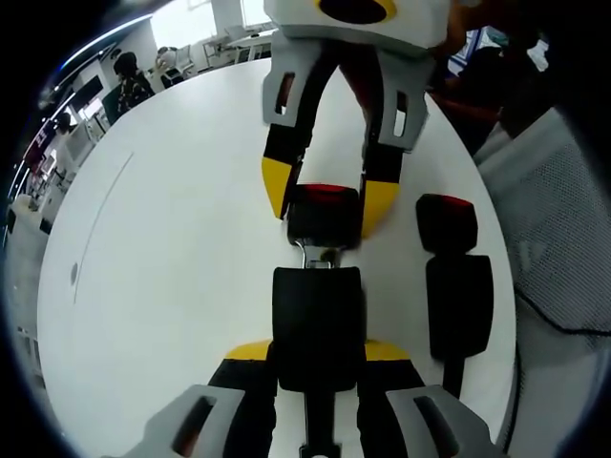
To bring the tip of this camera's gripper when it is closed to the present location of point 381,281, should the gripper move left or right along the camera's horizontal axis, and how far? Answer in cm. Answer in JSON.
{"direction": "right", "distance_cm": 4.5}

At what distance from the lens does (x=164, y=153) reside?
8.42 inches

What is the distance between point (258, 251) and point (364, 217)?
8.1 cm

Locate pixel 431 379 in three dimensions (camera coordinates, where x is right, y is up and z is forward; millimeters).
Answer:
(86, -100, 106)

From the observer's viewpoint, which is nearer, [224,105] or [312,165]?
[312,165]

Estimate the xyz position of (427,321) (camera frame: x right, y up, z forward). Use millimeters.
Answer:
(83, -57, 125)

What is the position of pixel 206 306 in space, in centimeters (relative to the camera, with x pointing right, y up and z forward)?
(-8.1, -4.8, 13.3)

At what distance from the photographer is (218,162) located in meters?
0.192

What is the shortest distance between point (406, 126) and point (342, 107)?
187 mm

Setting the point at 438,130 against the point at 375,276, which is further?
the point at 438,130

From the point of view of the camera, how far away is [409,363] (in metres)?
0.070

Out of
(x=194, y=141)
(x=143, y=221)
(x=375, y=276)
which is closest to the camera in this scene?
(x=375, y=276)

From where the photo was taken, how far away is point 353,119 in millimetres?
219

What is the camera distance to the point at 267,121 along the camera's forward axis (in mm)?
105

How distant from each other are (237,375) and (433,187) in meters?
0.217

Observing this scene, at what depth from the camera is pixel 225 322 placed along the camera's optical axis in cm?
12.8

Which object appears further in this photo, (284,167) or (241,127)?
(241,127)

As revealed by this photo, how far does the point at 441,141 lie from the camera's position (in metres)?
0.207

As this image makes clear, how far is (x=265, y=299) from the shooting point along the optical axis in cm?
13.5

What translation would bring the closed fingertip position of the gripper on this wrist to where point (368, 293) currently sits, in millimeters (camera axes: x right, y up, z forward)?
(34, 24, 20)

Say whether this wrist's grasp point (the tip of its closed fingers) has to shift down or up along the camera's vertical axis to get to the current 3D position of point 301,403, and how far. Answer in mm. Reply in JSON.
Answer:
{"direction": "down", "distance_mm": 48}

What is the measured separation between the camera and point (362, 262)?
144 mm

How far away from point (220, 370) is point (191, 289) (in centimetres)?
9.3

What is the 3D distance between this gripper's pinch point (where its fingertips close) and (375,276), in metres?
0.059

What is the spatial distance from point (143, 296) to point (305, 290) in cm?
15.8

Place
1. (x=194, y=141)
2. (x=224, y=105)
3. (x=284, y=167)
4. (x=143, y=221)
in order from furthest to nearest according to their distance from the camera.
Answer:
(x=224, y=105), (x=194, y=141), (x=143, y=221), (x=284, y=167)

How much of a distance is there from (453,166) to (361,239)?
0.164 m
